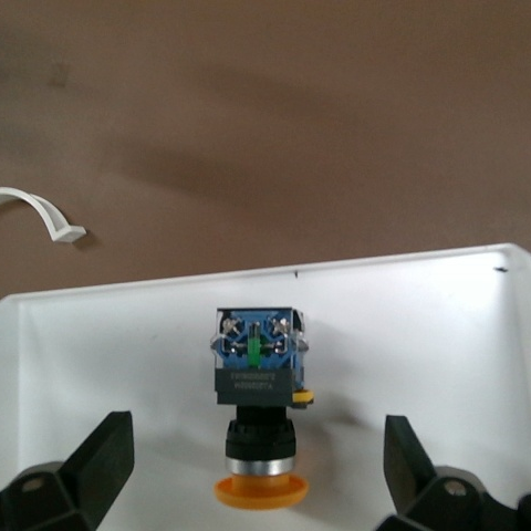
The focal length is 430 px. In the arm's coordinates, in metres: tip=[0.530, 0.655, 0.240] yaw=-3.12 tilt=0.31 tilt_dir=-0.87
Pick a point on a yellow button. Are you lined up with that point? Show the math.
Yellow button: at (257, 425)
Spot straight below the gripper: (271, 414)
Offset right in the image ~ -0.006 m
Offset up in the image ~ -0.005 m
Image right, in the arm's axes = (cos(yaw), sin(yaw)) = (cos(-3.12), sin(-3.12)) = (-1.000, -0.022)
Image up, in the arm's axes = (-sin(yaw), cos(yaw)) = (0.022, -1.000)
Move = offset right * image right + offset up * image up = -0.006 * (-1.000, -0.022) + (-0.005) * (0.022, -1.000) = (0.006, 0.005) m
New position = tip + move = (0.530, 0.655) + (0.006, 0.005) = (0.536, 0.660) m
Distance to move = sqrt(0.006**2 + 0.005**2) = 0.008 m
Lined up (within 0.02 m)? 0.008 < 0.02, so yes
